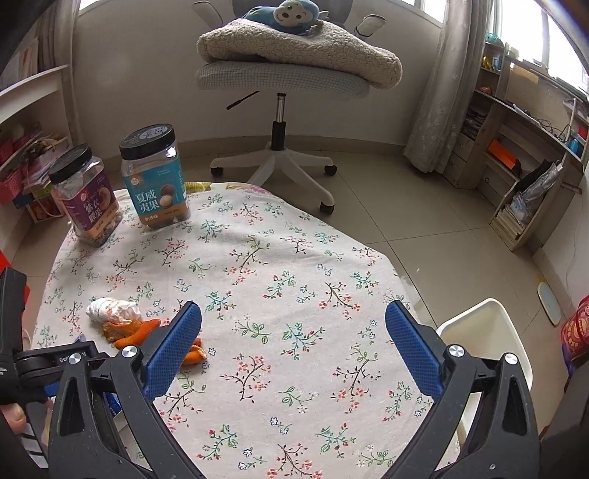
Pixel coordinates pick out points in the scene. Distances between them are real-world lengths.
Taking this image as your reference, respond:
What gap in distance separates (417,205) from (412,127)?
0.683 metres

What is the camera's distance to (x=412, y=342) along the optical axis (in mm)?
80

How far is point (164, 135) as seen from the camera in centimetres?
26.0

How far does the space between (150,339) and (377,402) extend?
0.787 ft

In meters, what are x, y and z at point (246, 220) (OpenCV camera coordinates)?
(-0.082, -0.034, 0.377)

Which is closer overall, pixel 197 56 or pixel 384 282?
pixel 384 282

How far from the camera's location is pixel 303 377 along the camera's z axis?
215 millimetres

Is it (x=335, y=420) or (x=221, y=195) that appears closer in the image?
(x=335, y=420)

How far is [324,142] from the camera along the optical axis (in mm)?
1253

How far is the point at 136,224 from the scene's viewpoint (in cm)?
34.6

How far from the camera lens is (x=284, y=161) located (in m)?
0.824

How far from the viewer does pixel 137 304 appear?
24.6cm

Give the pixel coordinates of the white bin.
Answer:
(490, 332)

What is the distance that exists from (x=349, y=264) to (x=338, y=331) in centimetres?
10.9

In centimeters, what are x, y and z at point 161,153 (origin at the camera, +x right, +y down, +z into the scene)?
(-19.1, -12.6, 26.8)

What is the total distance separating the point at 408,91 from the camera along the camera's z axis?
1.076 m

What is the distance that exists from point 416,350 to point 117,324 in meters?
0.302

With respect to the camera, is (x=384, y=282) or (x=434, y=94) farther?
(x=434, y=94)
